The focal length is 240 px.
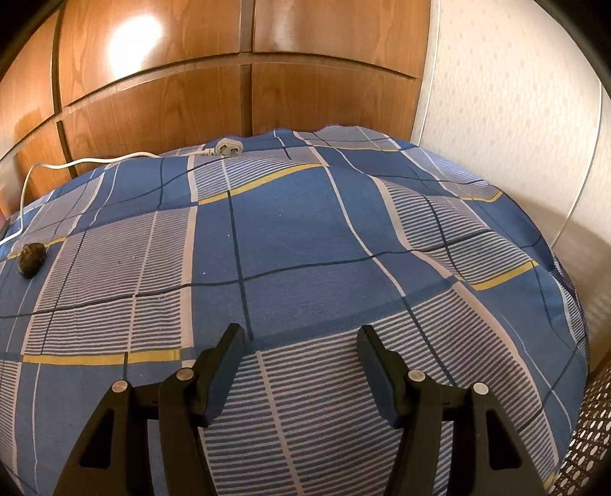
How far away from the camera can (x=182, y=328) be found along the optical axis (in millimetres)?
119

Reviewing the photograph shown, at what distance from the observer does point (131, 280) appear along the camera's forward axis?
0.139 meters

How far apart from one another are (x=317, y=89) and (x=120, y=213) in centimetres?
39.1

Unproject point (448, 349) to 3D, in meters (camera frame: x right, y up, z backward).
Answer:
(0.088, -0.049, -0.113)

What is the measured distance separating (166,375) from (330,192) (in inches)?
7.29

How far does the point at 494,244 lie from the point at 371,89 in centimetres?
40.7

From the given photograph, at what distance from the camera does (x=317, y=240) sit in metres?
0.179

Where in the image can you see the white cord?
(78,161)

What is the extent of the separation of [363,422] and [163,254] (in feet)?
0.570

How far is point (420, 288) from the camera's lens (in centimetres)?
14.6

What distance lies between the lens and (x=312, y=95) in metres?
0.359

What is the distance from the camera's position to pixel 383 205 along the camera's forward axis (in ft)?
0.627

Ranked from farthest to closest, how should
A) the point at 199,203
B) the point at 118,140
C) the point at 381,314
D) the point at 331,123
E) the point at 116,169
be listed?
1. the point at 331,123
2. the point at 118,140
3. the point at 116,169
4. the point at 199,203
5. the point at 381,314

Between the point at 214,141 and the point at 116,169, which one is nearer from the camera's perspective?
the point at 116,169

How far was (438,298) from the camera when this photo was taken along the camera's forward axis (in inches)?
5.38

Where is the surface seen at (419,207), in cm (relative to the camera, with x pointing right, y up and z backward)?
(10.4, 5.1, -18.3)

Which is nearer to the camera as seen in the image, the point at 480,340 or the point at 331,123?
the point at 480,340

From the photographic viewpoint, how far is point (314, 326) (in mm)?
127
